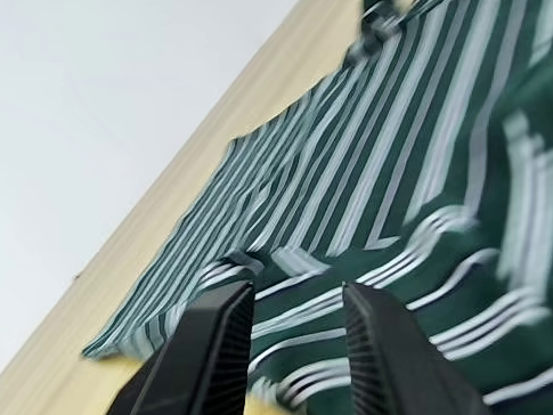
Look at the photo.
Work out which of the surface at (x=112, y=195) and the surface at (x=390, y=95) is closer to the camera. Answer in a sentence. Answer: Pretty sure it's the surface at (x=390, y=95).
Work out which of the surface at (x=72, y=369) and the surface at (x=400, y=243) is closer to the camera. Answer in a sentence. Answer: Pretty sure it's the surface at (x=400, y=243).
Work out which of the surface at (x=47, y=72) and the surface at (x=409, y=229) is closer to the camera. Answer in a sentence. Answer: Pretty sure it's the surface at (x=409, y=229).
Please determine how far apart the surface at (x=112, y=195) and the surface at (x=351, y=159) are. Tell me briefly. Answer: Just about 0.581 m.
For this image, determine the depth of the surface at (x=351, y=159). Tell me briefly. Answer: Looks like 0.238 m.
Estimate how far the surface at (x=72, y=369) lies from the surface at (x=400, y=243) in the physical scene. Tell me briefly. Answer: Roughly 0.375 m in a straight line.
